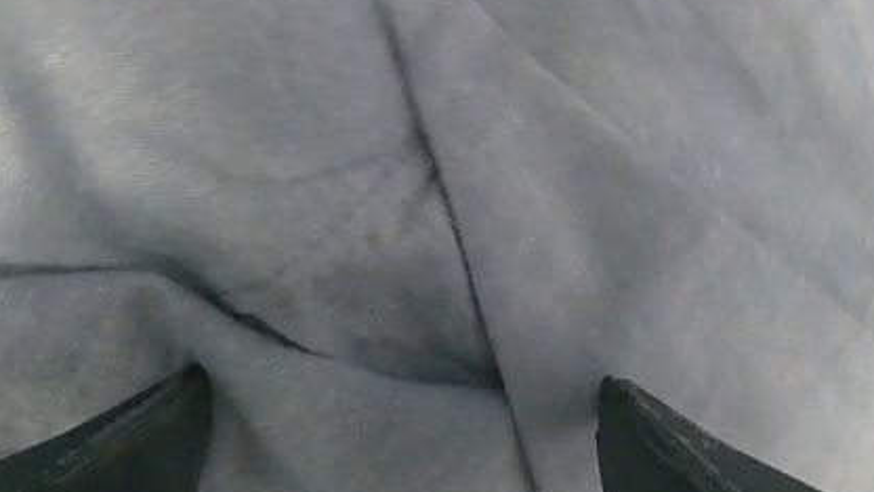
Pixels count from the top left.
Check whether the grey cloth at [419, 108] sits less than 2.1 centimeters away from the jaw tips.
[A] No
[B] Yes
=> A
